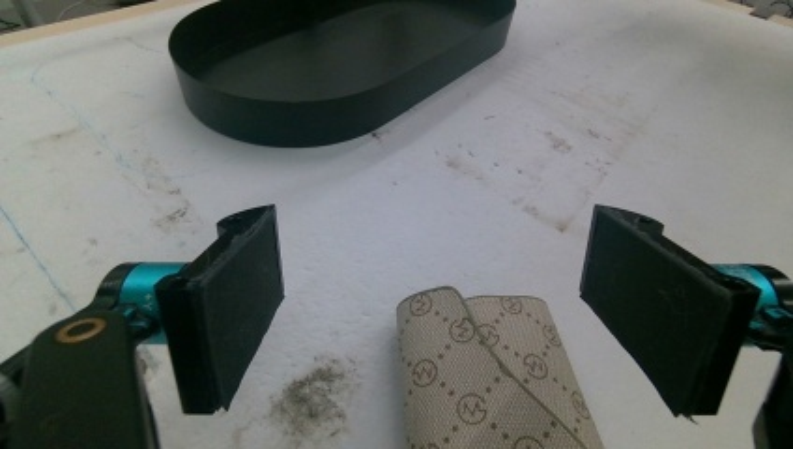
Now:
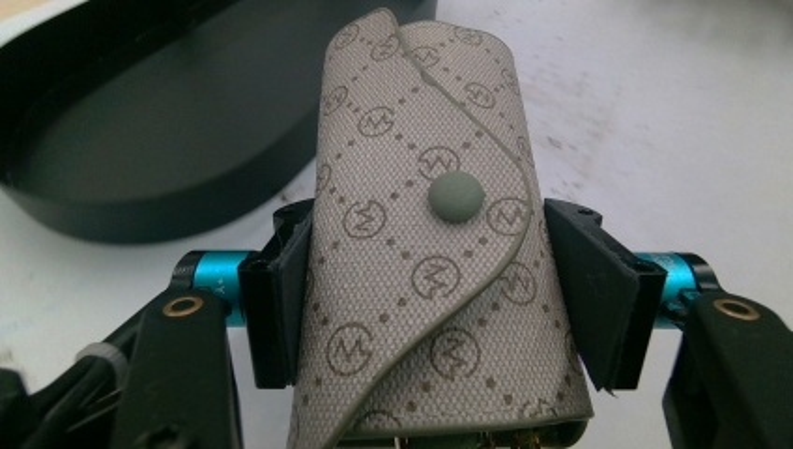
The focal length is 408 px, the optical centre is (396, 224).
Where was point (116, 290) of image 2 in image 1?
[250, 169]
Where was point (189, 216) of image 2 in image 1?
[310, 127]
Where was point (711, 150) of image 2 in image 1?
[732, 158]
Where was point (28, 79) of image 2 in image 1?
[207, 35]
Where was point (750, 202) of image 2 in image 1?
[762, 198]
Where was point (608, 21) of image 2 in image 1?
[654, 61]
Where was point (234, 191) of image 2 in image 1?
[344, 116]
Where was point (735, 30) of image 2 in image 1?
[772, 81]
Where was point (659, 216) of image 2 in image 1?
[676, 193]
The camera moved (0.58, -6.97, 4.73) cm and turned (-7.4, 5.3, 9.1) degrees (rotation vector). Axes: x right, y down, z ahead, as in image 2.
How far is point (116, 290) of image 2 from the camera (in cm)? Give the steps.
Same point in image 1: (250, 169)
Lens distortion: small
With the camera's turn undone = (250, 169) rotated by (7.4, -5.3, -9.1) degrees = (190, 140)
Disparity in y = 140 - 290 = -150 px
Pixels from centre = 140 - 224 = -84 px
Depth = (focal length × move down - pixels from centre × move ahead) / disparity = (408 × (-6.97) - (-84) × 4.73) / (-150) = (-2843.76 - (-397.32)) / (-150) = -2446.44 / (-150) = 16.3 cm
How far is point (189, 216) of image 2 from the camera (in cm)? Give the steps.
Same point in image 1: (310, 127)
Lens distortion: small
With the camera's turn undone = (310, 127) rotated by (7.4, -5.3, -9.1) degrees = (246, 85)
Disparity in y = 85 - 216 = -131 px
Pixels from centre = 85 - 224 = -139 px
Depth = (focal length × move down - pixels from centre × move ahead) / disparity = (408 × (-6.97) - (-139) × 4.73) / (-131) = (-2843.76 - (-657.47)) / (-131) = -2186.29 / (-131) = 16.7 cm
